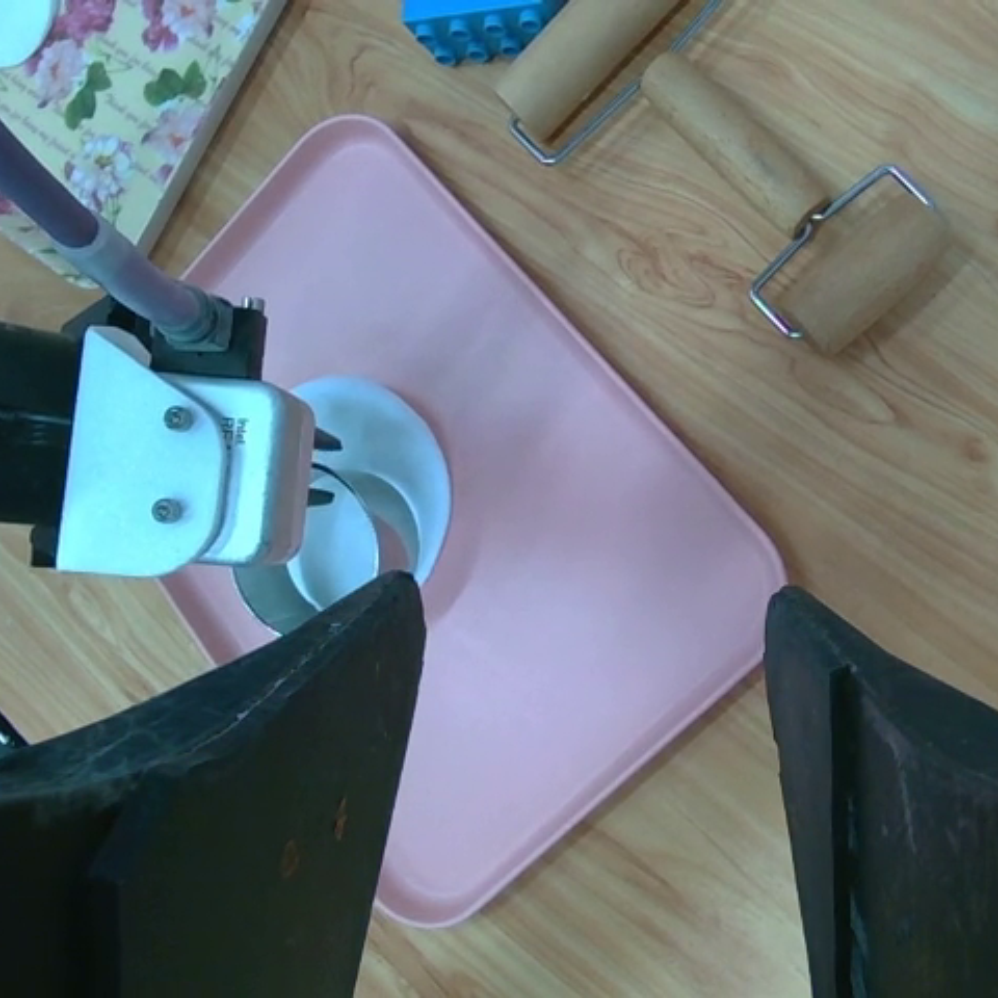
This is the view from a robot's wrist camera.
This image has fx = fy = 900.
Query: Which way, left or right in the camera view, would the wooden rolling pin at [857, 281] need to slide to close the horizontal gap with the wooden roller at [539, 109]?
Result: left
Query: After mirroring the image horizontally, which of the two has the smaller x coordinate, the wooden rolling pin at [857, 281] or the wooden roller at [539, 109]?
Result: the wooden rolling pin
